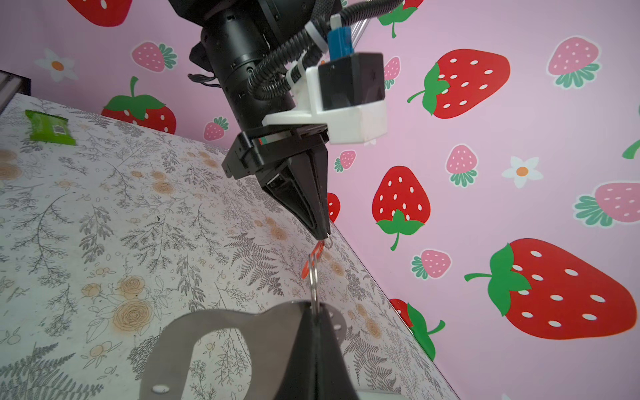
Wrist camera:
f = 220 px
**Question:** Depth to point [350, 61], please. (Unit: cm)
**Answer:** about 11.6 centimetres

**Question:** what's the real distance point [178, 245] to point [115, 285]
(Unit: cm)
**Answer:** about 10.1 centimetres

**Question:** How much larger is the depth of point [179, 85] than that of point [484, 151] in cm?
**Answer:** about 12.9 centimetres

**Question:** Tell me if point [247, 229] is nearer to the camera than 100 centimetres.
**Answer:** yes

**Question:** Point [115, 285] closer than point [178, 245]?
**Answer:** yes

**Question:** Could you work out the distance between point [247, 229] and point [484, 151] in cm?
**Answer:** about 56.6 centimetres

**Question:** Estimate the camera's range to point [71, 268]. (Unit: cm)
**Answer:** about 28.2 centimetres

